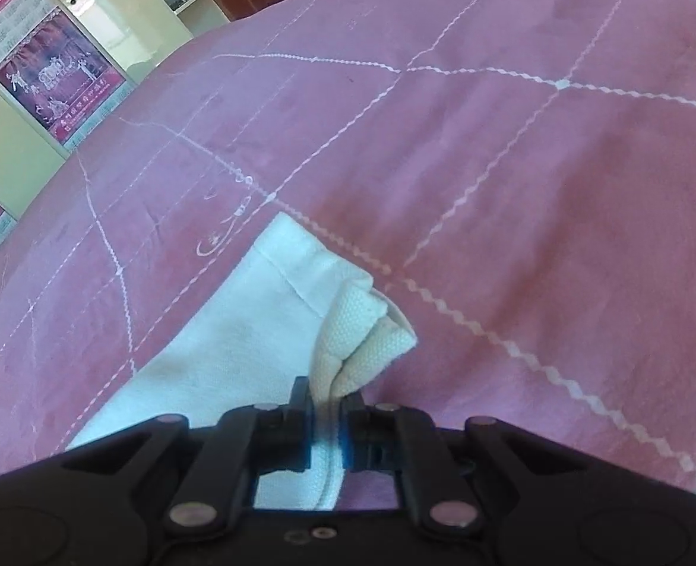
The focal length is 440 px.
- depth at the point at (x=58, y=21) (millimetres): 1300
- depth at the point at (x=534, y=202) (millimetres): 181
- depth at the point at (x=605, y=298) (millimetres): 139
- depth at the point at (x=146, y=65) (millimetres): 1621
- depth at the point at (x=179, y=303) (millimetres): 291
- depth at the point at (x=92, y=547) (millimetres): 43
